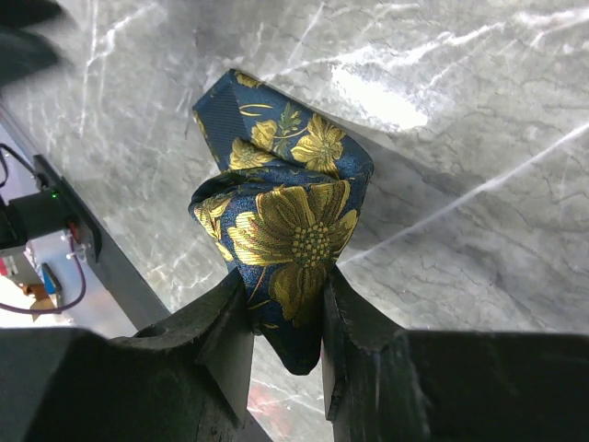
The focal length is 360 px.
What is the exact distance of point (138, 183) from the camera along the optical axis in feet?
1.17

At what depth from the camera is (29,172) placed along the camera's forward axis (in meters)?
0.64

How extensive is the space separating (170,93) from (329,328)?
0.801 ft

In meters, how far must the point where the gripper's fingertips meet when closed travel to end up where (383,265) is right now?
0.06

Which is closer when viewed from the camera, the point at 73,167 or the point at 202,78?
the point at 202,78

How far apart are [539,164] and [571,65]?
3.2cm

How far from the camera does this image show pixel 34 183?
0.66 m

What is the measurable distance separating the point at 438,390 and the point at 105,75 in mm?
380

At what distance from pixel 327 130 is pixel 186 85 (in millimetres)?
130

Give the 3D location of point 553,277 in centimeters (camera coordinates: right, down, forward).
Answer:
(9.6, 2.2, 13.7)

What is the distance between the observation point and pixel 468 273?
15.9 centimetres

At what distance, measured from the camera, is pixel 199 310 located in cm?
8.9

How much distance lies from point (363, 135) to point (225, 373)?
12.5cm

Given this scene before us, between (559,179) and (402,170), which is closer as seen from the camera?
(559,179)

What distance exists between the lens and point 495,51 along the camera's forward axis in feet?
0.41

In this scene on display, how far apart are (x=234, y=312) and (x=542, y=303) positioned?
12.3 cm

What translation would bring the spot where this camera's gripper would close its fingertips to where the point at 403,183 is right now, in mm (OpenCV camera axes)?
(52, -35, 16)

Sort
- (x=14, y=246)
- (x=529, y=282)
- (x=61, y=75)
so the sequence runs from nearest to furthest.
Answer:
(x=529, y=282) → (x=61, y=75) → (x=14, y=246)

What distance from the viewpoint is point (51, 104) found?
0.45m

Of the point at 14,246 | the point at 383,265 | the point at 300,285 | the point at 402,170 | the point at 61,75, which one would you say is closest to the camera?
the point at 300,285

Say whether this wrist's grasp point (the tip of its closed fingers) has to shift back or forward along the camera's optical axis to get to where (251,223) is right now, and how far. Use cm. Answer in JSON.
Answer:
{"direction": "back", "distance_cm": 3.2}

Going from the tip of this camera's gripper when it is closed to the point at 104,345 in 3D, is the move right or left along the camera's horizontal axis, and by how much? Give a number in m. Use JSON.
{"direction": "left", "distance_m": 0.016}

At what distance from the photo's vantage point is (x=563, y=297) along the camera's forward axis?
0.447 feet

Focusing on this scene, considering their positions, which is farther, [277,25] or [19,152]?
[19,152]

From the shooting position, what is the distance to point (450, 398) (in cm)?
3.0

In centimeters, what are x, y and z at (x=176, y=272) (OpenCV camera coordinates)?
(-12.7, 5.4, 36.7)

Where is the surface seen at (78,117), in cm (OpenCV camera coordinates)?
(-25.2, -11.5, 40.5)
